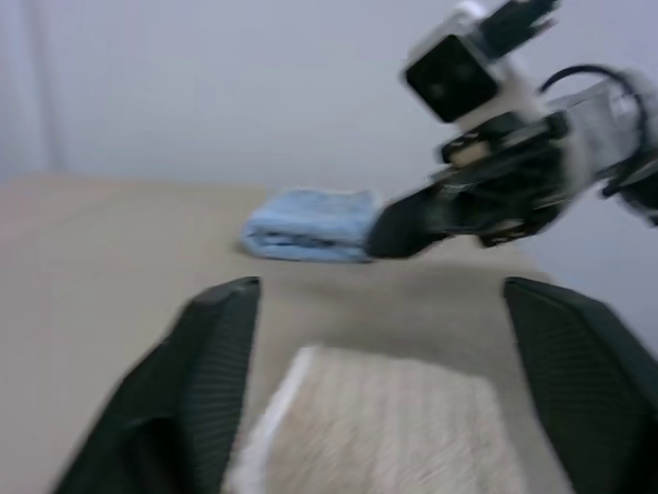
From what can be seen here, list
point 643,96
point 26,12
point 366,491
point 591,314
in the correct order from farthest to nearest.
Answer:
1. point 26,12
2. point 643,96
3. point 366,491
4. point 591,314

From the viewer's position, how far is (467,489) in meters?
0.196

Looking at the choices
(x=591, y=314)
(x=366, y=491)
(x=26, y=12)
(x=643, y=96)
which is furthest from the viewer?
(x=26, y=12)

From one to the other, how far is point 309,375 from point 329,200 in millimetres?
278

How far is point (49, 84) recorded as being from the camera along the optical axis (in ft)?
2.787

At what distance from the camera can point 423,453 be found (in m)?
0.213

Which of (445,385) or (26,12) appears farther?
(26,12)

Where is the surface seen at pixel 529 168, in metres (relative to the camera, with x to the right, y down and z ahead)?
(0.101, -0.040, 0.216)

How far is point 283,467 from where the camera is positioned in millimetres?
201

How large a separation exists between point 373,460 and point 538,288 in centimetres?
15.1

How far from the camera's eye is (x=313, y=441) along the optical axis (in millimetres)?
217

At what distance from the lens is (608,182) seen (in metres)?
0.292

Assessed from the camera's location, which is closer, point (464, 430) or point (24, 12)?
point (464, 430)

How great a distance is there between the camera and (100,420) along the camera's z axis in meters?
0.061

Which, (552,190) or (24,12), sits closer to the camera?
(552,190)

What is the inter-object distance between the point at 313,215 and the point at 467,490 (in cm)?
32.4

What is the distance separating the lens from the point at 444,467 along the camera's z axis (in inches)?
8.10

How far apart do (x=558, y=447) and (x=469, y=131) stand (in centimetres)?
18.9

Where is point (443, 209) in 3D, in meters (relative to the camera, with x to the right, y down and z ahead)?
(0.065, -0.021, 0.248)

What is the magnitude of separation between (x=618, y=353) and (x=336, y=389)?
0.207m

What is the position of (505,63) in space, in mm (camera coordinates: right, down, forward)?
(89, -93, 218)

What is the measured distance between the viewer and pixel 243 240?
478 mm
